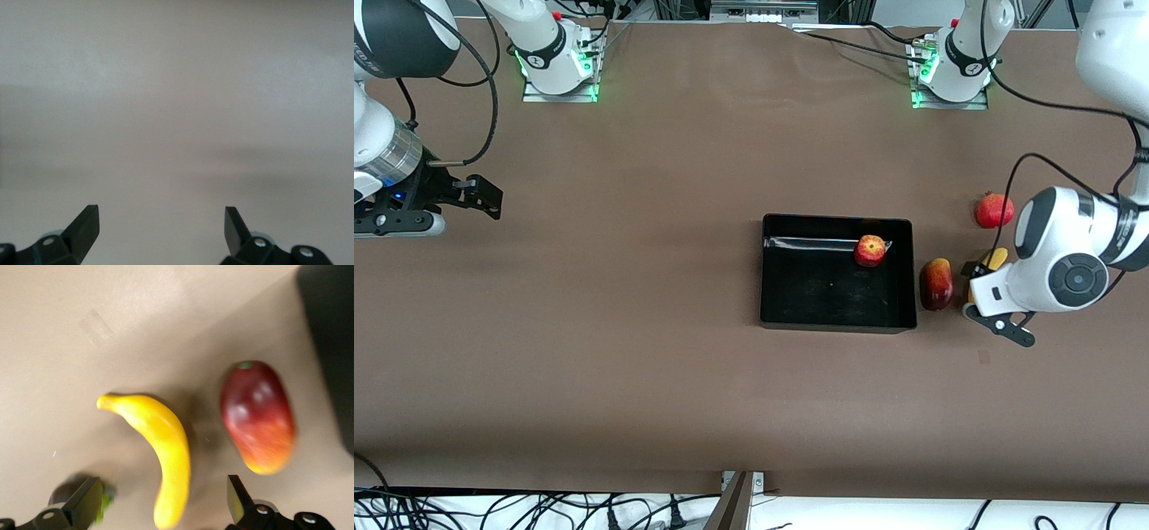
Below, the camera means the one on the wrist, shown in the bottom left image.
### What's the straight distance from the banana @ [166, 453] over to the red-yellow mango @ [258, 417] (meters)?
0.099 m

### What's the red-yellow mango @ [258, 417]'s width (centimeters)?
5.8 cm

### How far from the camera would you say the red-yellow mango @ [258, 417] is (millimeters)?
181 mm

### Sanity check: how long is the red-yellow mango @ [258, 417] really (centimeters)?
11.5 cm

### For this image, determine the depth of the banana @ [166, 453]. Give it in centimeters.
22.3 cm

